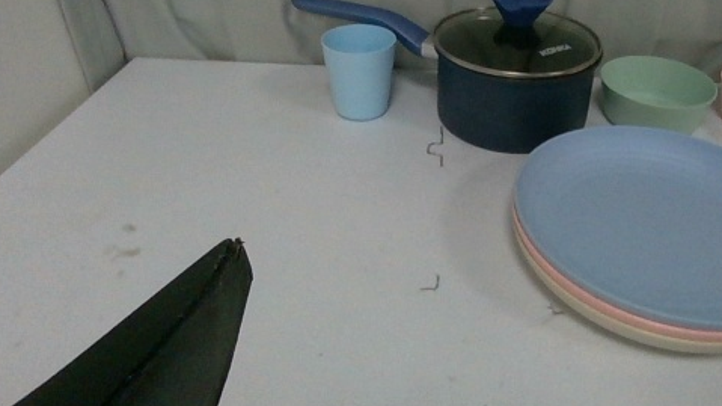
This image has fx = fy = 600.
| fingers to the blue plate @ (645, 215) forward along the gripper's axis | 0.306 m |
| lateral move to align with the blue plate | right 0.171 m |
